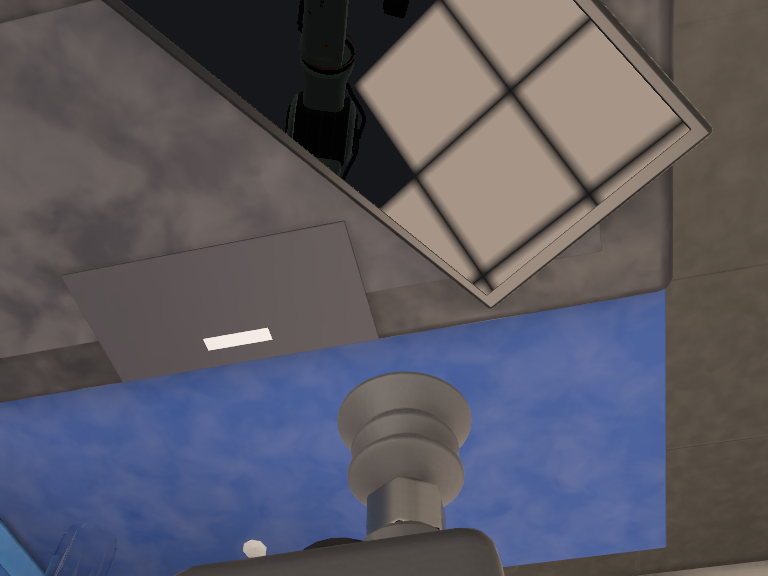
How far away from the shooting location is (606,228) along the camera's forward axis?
18.28 inches

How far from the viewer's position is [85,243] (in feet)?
1.550

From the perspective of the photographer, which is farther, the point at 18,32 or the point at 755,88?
the point at 755,88

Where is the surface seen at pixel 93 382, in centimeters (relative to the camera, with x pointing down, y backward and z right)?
(7.3, -54.9, -22.3)

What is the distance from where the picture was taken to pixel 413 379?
0.126m

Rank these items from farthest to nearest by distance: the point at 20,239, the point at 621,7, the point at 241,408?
the point at 241,408 → the point at 20,239 → the point at 621,7

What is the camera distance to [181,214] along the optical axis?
1.506 feet

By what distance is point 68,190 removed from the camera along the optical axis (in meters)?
0.450

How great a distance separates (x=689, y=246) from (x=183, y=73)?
119.8 cm

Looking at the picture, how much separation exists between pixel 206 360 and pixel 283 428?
0.381ft

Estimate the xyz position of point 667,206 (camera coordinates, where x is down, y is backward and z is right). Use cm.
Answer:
(-5.2, -45.6, 18.1)

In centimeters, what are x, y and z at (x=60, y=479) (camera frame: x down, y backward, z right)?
(17.5, -65.3, -29.6)

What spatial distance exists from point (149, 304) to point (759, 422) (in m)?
1.569

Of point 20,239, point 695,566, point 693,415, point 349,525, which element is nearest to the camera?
point 20,239

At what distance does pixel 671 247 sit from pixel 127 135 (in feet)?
1.167

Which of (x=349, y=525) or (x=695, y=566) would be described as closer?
(x=349, y=525)

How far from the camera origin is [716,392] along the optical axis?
5.224ft

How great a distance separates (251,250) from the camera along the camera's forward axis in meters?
0.472

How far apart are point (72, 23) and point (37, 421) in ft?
1.186

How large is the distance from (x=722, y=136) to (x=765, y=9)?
0.213m

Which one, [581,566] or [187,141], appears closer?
[187,141]

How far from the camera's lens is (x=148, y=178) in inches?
17.50

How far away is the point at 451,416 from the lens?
0.128m
